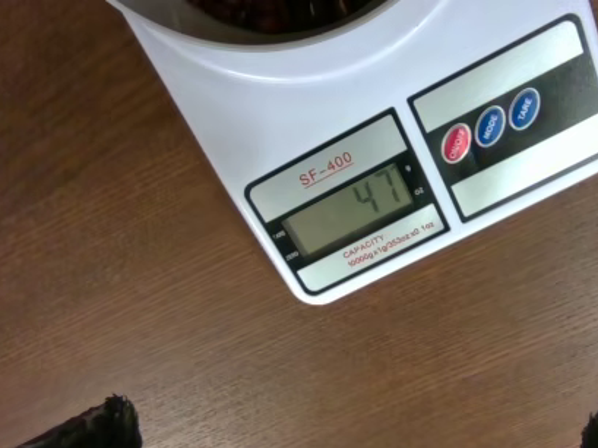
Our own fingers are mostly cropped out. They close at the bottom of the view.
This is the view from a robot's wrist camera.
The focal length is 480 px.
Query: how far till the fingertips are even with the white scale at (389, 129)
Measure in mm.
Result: 118
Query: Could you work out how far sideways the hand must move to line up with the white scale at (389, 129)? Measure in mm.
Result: 8 to the right
